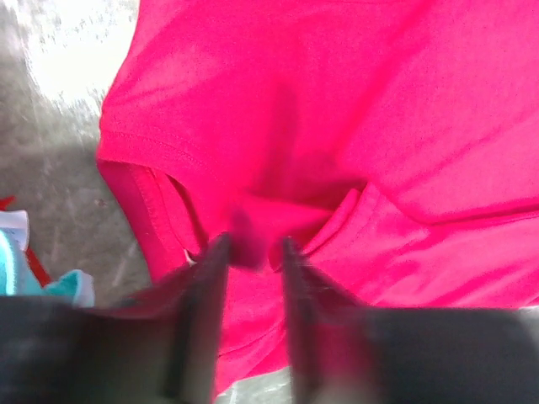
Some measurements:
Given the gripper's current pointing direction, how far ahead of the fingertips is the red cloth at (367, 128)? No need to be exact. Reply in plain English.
To be level with the red cloth at (367, 128), the gripper must still advance 97mm.

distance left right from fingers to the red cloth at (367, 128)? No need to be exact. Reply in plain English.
For the fingers to line up with the red cloth at (367, 128), the hand should shift 71mm to the right.

